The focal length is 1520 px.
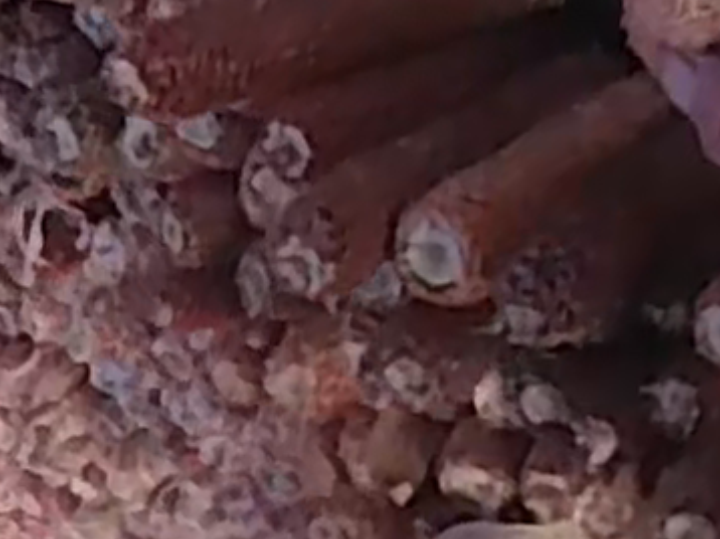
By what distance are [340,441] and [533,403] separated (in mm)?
102

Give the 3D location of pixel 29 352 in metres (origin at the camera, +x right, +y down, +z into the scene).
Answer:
(-0.208, 0.052, 0.950)

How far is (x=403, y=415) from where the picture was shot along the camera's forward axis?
516 mm

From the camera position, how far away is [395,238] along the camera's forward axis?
0.410m

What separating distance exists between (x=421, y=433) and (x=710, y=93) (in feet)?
0.669

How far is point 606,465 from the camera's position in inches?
17.17

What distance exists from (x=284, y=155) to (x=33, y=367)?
1.812 feet

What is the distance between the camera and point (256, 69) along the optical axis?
419mm

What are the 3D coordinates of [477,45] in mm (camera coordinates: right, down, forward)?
(37, -71, 482)

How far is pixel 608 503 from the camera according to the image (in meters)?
0.441

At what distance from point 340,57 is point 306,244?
73mm

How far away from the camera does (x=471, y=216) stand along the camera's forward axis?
399 millimetres

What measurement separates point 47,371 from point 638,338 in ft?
1.932

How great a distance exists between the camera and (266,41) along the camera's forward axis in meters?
0.420

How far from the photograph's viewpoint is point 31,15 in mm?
664

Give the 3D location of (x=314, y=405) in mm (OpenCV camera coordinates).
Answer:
(-16, 46, 519)

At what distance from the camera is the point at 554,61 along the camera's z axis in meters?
0.499
